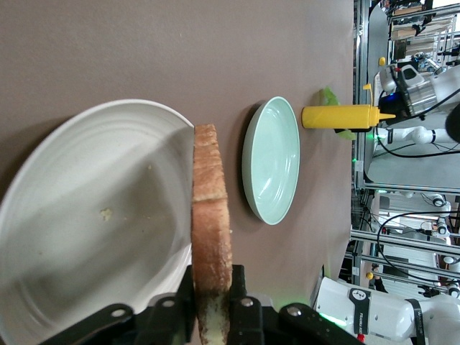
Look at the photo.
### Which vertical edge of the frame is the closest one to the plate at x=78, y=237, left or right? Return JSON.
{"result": "left"}

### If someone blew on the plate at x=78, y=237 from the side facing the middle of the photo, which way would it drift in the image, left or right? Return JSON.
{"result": "left"}

